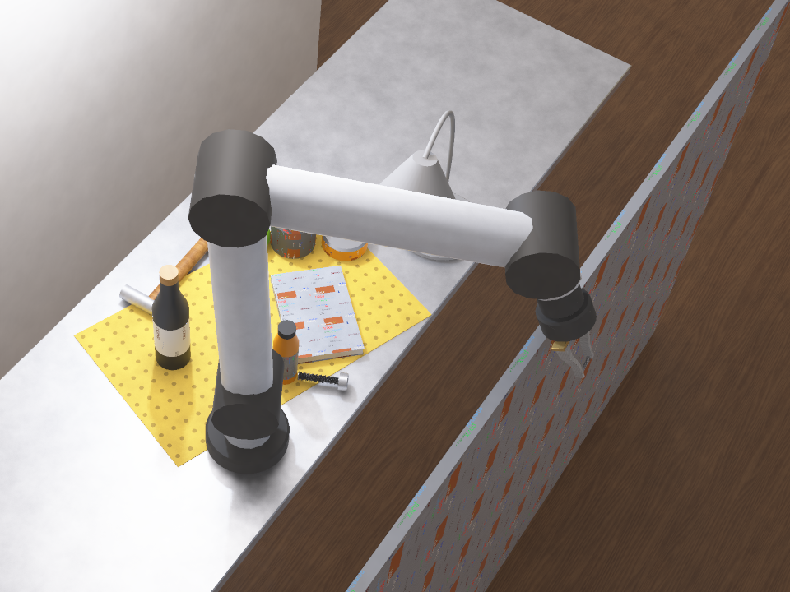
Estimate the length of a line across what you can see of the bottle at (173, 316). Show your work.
Real size ≈ 5.8 cm
Edge pixels: (152, 318), (188, 316)
Size in pixels = sqrt((188 - 152)^2 + (318 - 316)^2) = 36 px
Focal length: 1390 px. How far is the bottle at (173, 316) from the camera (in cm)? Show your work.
Distance = focal length * real size / size in pixels = 1390 * 5.8 / 36 = 223.9 cm
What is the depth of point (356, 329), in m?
2.420
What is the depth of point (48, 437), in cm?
225.3
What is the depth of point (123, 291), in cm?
241.3
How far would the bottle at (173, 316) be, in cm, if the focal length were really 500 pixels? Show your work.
Distance = focal length * real size / size in pixels = 500 * 5.8 / 36 = 80.6 cm
